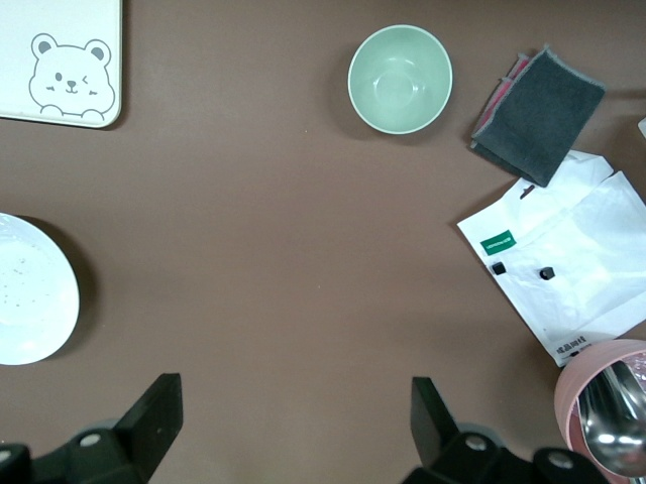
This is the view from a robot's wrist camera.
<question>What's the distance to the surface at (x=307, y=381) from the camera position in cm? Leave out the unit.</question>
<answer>59.0</answer>
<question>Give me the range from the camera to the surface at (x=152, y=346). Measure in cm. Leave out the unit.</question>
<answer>58.9</answer>
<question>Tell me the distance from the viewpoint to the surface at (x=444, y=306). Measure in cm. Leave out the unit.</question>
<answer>55.8</answer>
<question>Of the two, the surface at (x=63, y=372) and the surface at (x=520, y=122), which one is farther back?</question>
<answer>surface at (x=63, y=372)</answer>
